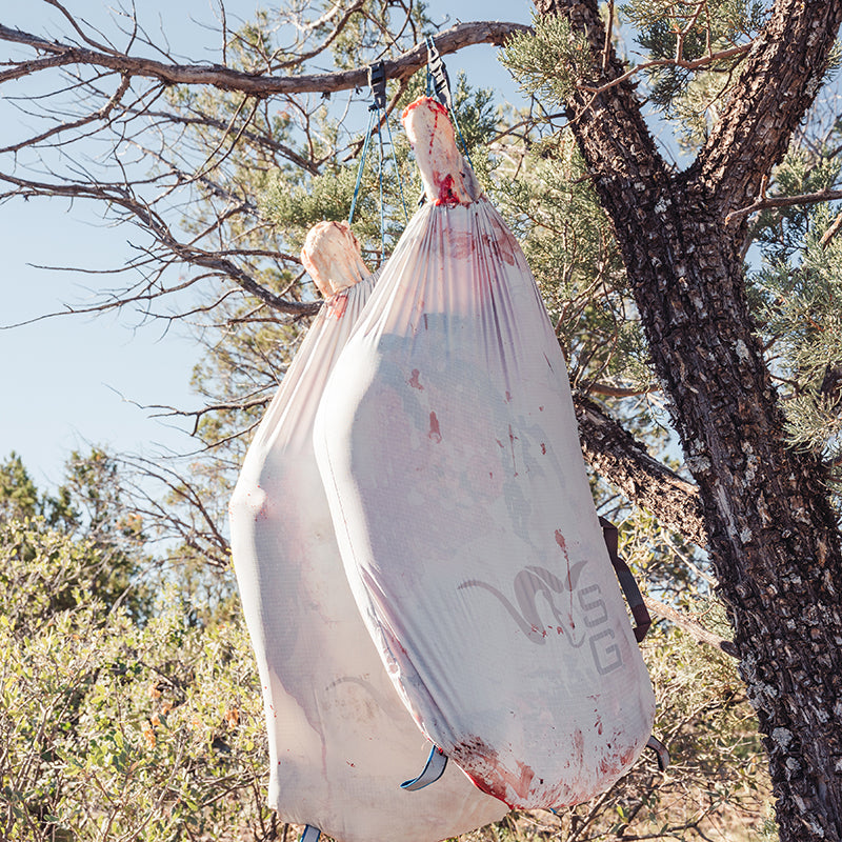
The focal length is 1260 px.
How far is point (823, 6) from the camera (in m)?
1.91
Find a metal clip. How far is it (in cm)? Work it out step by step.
Location: (439, 75)
Edges: (427, 36), (452, 113)
Size in pixels = sqrt((452 - 427)^2 + (113 - 36)^2) = 81 px
Actual size: about 10.6 cm
Distance from the camera = focal length * actual size / size in pixels = 1260 * 10.6 / 81 = 164.9 cm
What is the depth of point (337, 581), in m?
1.51
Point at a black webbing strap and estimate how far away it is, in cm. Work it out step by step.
Location: (626, 581)
Edges: (603, 518), (645, 636)
Size in pixels = sqrt((645 - 603)^2 + (636 - 518)^2) = 125 px
Actual size: about 15.7 cm
Distance from the camera = focal length * actual size / size in pixels = 1260 * 15.7 / 125 = 158.3 cm
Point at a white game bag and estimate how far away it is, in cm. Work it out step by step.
Location: (478, 507)
Edges: (404, 113), (541, 802)
Size in pixels = sqrt((541 - 404)^2 + (802 - 113)^2) = 702 px
Actual size: about 78.6 cm
Distance from the camera = focal length * actual size / size in pixels = 1260 * 78.6 / 702 = 141.1 cm
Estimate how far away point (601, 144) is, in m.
2.03
